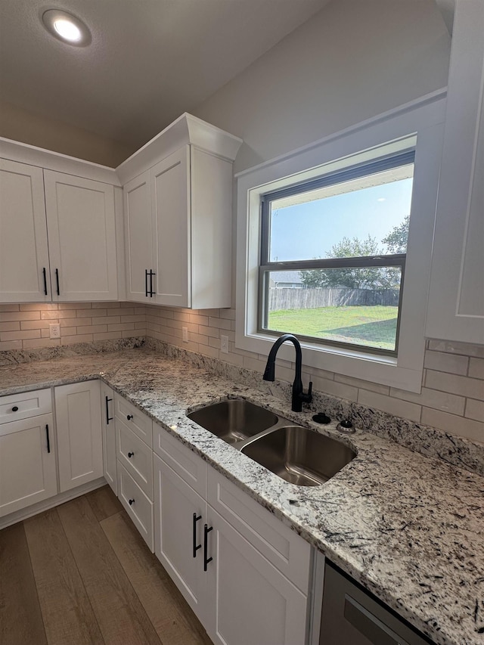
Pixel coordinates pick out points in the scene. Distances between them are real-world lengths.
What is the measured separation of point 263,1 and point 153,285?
1.58 meters

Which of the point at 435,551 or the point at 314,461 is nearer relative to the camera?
the point at 435,551

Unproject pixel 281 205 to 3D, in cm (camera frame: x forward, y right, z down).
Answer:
(175, 24, -71)

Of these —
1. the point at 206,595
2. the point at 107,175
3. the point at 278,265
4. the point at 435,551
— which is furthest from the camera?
the point at 107,175

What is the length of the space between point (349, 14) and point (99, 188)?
1.89 metres

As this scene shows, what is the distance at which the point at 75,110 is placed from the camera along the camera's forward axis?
2.15 meters

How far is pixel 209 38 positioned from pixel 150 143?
606 millimetres

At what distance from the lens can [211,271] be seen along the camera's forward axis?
1834 millimetres

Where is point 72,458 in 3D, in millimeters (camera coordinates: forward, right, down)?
(2057, -1193, 961)

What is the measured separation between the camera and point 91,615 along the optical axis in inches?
54.1

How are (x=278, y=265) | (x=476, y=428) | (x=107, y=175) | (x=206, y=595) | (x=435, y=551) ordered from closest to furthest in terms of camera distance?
1. (x=435, y=551)
2. (x=476, y=428)
3. (x=206, y=595)
4. (x=278, y=265)
5. (x=107, y=175)

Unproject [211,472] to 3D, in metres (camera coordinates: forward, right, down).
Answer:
(1.12, -0.12, 0.58)

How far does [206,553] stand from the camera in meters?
1.17

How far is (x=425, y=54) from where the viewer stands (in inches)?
42.4

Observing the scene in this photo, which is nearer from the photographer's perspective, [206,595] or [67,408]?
[206,595]

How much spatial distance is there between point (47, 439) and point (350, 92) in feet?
8.52

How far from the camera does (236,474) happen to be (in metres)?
0.99

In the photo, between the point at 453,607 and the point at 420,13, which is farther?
the point at 420,13

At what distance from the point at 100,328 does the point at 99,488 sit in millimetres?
1306

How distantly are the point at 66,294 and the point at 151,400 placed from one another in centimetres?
119

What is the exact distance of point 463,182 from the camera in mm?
752

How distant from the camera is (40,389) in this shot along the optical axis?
1.87 m

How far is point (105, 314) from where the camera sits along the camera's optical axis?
2.69 meters
